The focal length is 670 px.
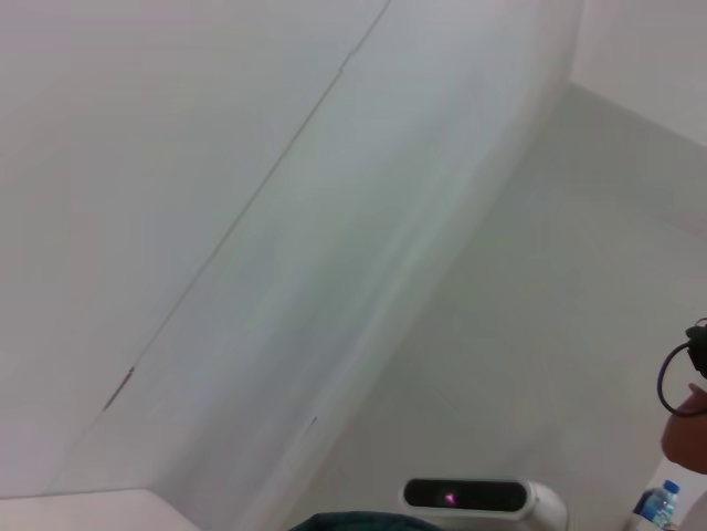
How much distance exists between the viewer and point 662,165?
168.1 cm

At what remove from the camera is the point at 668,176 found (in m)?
1.674

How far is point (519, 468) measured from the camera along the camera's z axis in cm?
158.1

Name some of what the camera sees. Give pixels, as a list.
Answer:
- water bottle [661, 505]
- bag [343, 520]

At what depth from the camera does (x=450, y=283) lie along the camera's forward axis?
5.482 feet

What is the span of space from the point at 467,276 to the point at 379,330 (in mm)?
384

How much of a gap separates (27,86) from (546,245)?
4.790 ft

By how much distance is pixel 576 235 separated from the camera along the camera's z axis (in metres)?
1.668

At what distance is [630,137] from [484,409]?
77.1 centimetres

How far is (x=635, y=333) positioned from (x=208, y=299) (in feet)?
4.122

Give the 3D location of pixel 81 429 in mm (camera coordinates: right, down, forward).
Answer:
(-239, 146, 614)

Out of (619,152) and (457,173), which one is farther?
(619,152)

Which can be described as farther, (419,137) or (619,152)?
(619,152)

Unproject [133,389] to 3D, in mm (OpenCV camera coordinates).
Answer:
(-205, 116, 650)

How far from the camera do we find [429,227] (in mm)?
1277

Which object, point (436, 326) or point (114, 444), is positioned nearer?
point (114, 444)

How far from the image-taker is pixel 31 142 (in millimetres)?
396

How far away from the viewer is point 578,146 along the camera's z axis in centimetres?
170.6
